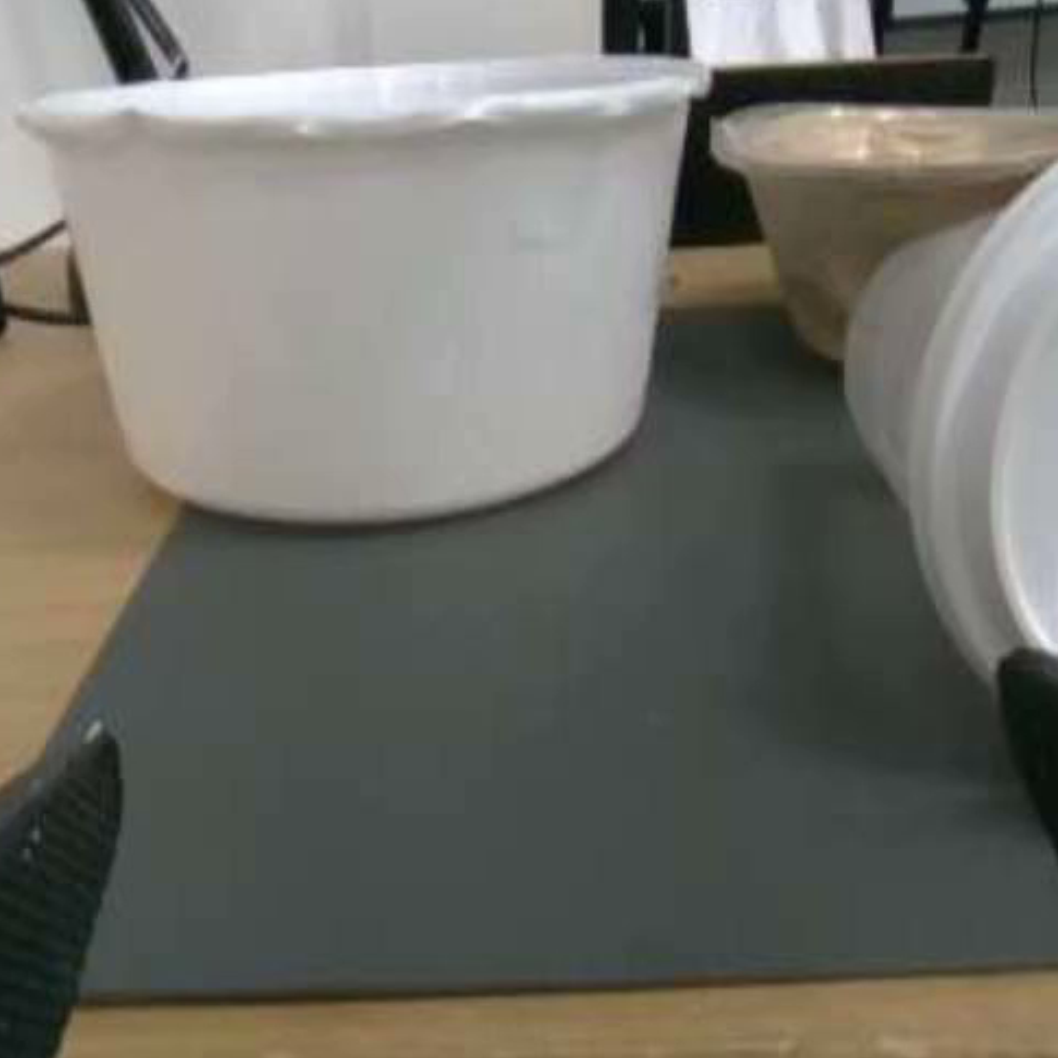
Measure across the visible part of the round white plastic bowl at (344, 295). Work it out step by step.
Actual size ≈ 18.4 cm
Edge pixels: (93, 311), (659, 277)
Size in pixels = sqrt((659 - 93)^2 + (311 - 277)^2) = 567 px
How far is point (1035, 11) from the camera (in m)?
2.34
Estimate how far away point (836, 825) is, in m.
0.21
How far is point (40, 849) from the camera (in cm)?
10.3
